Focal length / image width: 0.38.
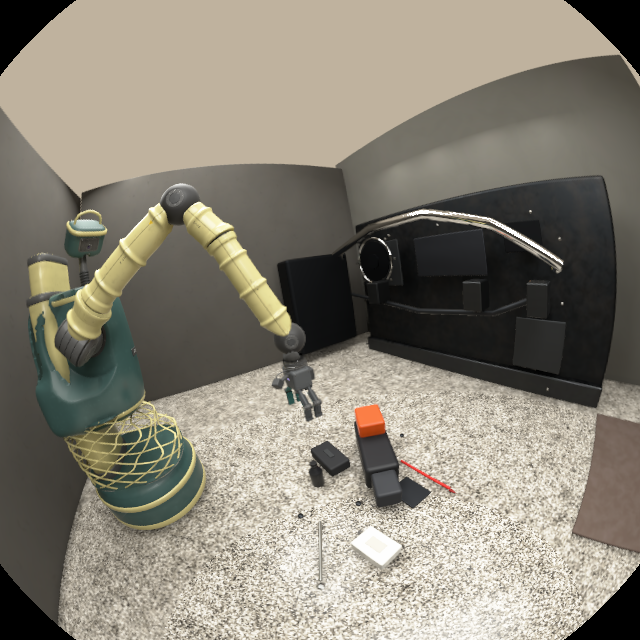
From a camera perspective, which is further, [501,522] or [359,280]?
[359,280]

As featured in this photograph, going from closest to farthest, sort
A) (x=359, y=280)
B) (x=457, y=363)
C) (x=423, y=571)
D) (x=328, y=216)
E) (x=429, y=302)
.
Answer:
1. (x=423, y=571)
2. (x=457, y=363)
3. (x=429, y=302)
4. (x=328, y=216)
5. (x=359, y=280)

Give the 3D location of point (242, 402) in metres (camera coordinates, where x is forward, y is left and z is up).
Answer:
(1.621, 0.559, -0.595)

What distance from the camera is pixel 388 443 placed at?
2.773 feet

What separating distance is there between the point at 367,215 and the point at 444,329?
1.48 m

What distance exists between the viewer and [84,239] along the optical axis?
1.737 feet

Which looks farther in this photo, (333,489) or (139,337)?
(139,337)

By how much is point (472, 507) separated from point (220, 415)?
151.4 centimetres

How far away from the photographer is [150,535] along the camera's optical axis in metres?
0.51

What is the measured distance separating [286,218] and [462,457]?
2.32 m

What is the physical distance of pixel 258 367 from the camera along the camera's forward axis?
223.0 cm

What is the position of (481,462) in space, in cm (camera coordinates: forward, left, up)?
(71.6, -66.0, -58.2)

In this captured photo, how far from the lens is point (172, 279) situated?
1.76 m

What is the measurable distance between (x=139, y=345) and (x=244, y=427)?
1.21 metres

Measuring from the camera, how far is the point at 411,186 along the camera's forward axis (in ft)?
5.92

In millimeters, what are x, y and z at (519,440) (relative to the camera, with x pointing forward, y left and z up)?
(731, -895, -541)

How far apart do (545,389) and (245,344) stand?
7.608 ft

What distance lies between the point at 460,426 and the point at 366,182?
2.34 metres

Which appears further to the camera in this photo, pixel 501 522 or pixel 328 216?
pixel 328 216

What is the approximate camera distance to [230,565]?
1.492ft

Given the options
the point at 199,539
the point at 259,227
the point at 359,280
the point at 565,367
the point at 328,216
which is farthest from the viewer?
the point at 359,280

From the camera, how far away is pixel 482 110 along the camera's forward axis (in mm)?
983

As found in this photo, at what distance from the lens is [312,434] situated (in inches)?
46.39
